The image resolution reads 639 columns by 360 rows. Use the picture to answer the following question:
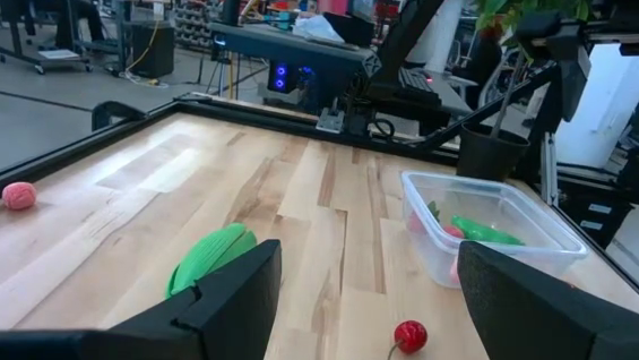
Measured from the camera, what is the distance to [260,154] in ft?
2.05

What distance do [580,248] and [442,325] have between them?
0.578 ft

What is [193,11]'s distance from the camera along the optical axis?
14.347 ft

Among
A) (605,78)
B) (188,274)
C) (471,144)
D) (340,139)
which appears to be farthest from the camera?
(605,78)

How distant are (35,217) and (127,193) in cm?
8.8

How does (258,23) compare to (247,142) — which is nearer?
(247,142)

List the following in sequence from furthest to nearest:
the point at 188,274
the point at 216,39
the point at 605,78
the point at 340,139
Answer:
the point at 605,78 > the point at 216,39 > the point at 340,139 > the point at 188,274

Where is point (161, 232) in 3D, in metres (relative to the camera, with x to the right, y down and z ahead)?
(-0.159, 0.053, 0.376)

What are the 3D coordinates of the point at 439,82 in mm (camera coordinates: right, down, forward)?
(412, -335, 1244)

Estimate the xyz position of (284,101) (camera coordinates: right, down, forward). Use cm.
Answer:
(-33.0, -75.3, 357.3)

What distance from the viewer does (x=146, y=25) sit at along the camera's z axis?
3569 millimetres

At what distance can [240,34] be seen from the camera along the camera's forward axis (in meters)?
1.07

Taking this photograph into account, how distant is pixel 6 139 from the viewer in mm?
2271

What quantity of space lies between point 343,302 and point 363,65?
0.51 meters

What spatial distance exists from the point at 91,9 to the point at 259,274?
181.69 inches

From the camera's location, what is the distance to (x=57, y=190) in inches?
16.16

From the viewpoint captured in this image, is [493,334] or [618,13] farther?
[618,13]

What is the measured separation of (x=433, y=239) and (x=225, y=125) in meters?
0.50

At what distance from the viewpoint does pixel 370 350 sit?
0.913 feet

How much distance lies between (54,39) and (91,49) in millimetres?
393

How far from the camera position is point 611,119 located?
3.29 metres

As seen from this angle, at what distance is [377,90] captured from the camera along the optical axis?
0.70 meters

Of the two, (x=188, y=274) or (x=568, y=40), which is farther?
(x=568, y=40)
